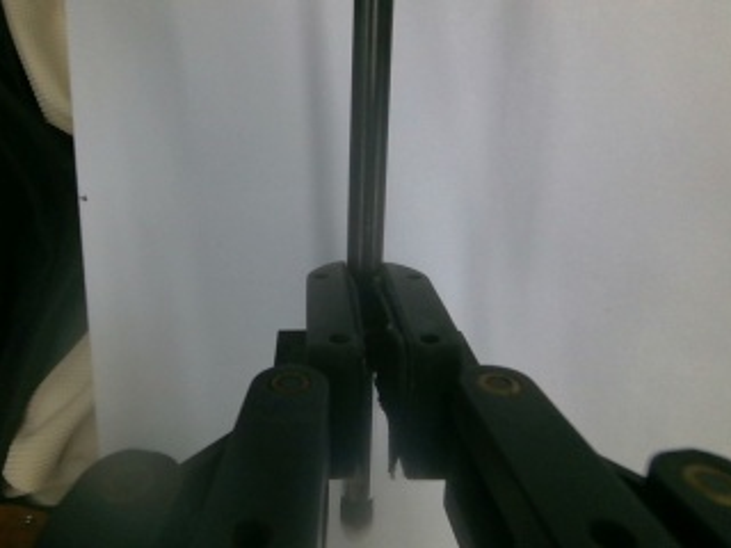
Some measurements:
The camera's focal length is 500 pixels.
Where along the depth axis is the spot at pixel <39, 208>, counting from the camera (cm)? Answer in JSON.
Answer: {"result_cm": 24.1}
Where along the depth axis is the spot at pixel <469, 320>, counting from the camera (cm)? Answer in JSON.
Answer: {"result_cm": 17.1}
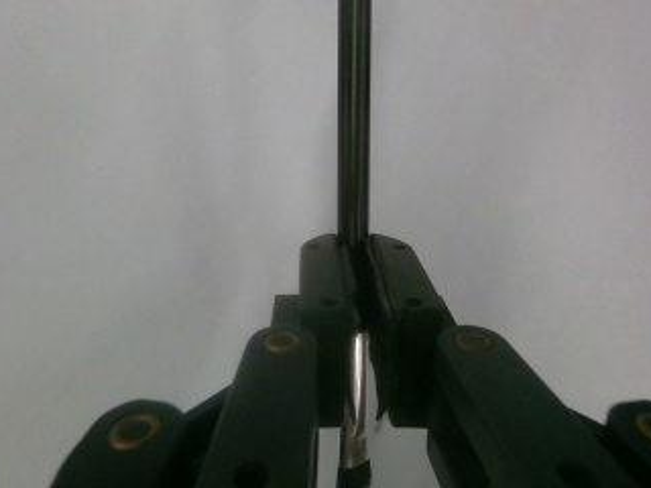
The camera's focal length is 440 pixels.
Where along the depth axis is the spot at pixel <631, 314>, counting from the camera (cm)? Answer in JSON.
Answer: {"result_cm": 16.6}
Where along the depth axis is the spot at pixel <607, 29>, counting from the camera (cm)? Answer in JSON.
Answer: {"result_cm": 18.9}
